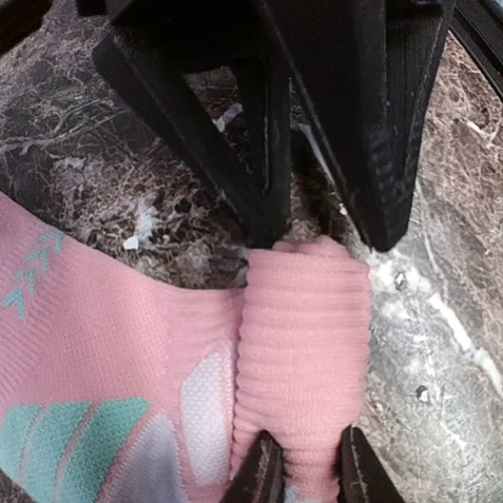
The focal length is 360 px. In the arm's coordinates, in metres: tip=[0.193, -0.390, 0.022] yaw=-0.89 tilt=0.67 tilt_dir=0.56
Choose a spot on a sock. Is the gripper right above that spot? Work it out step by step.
Sock: pixel (305, 329)
Spot straight below the gripper: (311, 444)
Offset right in the image ~ -0.002 m
Offset up in the image ~ 0.032 m
Image right, in the arm's axes = (cos(yaw), sin(yaw)) = (cos(-0.89), sin(-0.89)) = (0.629, -0.777)
Image up, in the arm's axes = (-sin(yaw), cos(yaw)) = (0.777, 0.629)
Move = offset right * image right + offset up * image up = -0.002 * (0.629, -0.777) + 0.032 * (0.777, 0.629) = (0.024, 0.022) m
Goal = tip + move = (0.193, -0.390) + (0.024, 0.022) = (0.217, -0.368) m
Distance to move = sqrt(0.024**2 + 0.022**2) = 0.033 m
Lined up (within 0.02 m)? 0.033 >= 0.02, so no
